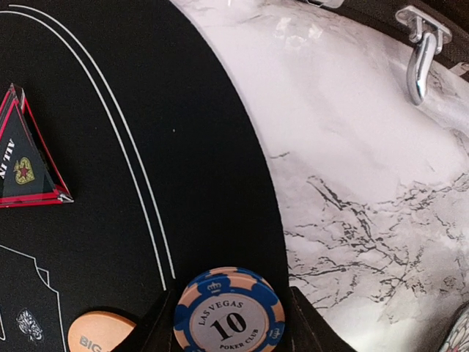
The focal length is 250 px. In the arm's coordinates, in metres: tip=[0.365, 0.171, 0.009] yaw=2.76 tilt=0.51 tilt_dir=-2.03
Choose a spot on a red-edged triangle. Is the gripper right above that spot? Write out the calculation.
Red-edged triangle: pixel (25, 158)
Going straight down, the gripper lands at: (231, 302)
Gap right in the picture ≈ -0.093 m
Gap up in the picture ≈ 0.060 m
Picture right, in the arm's axes = (cos(yaw), sin(yaw)) = (cos(2.76), sin(2.76)) = (-0.928, 0.372)
Picture up, in the arm's axes = (-sin(yaw), cos(yaw)) = (-0.372, -0.928)
Move = gap right × picture right + gap up × picture up = -0.093 × (-0.928, 0.372) + 0.060 × (-0.372, -0.928) = (0.064, -0.090) m
New position = tip + move = (0.365, 0.171) + (0.064, -0.090) = (0.429, 0.081) m
Length of the move = √(0.064² + (-0.090)²) = 0.110 m
Lined up (within 0.02 m)? 0.110 ≥ 0.02, so no
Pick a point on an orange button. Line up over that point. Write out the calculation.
Orange button: pixel (99, 331)
Going straight down, the gripper lands at: (231, 302)
Gap right in the picture ≈ -0.059 m
Gap up in the picture ≈ -0.018 m
Picture right, in the arm's axes = (cos(yaw), sin(yaw)) = (cos(2.76), sin(2.76)) = (-0.928, 0.372)
Picture up, in the arm's axes = (-sin(yaw), cos(yaw)) = (-0.372, -0.928)
Move = gap right × picture right + gap up × picture up = -0.059 × (-0.928, 0.372) + (-0.018) × (-0.372, -0.928) = (0.061, -0.005) m
New position = tip + move = (0.365, 0.171) + (0.061, -0.005) = (0.426, 0.166) m
Length of the move = √(0.061² + (-0.005)²) = 0.061 m
Lined up before moving (within 0.02 m)? 0.061 ≥ 0.02, so no
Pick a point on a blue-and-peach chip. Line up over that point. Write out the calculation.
Blue-and-peach chip: pixel (229, 314)
Going straight down, the gripper lands at: (231, 302)
Gap right in the picture ≈ -0.002 m
Gap up in the picture ≈ 0.002 m
Picture right, in the arm's axes = (cos(yaw), sin(yaw)) = (cos(2.76), sin(2.76)) = (-0.928, 0.372)
Picture up, in the arm's axes = (-sin(yaw), cos(yaw)) = (-0.372, -0.928)
Move = gap right × picture right + gap up × picture up = -0.002 × (-0.928, 0.372) + 0.002 × (-0.372, -0.928) = (0.001, -0.003) m
New position = tip + move = (0.365, 0.171) + (0.001, -0.003) = (0.366, 0.168) m
Length of the move = √(0.001² + (-0.003)²) = 0.003 m
Lined up before moving (within 0.02 m)? 0.003 < 0.02, so yes
